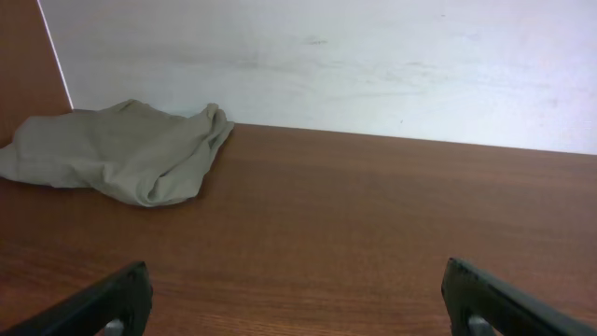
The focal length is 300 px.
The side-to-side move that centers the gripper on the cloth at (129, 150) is 253mm left.
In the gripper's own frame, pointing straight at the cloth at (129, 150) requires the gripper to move down.
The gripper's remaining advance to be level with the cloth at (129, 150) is 340mm.
